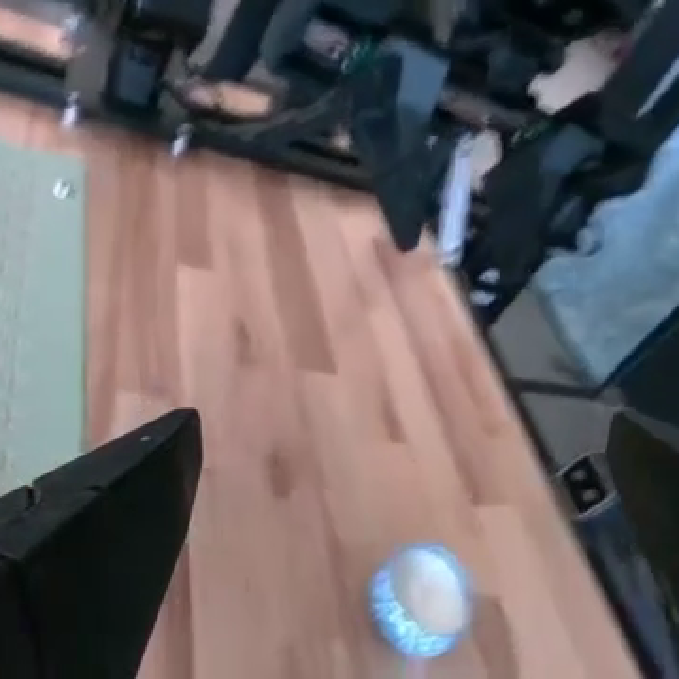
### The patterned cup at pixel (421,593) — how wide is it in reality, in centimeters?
It measures about 5.9 cm.

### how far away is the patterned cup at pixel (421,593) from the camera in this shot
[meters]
Looks like 0.368 m.

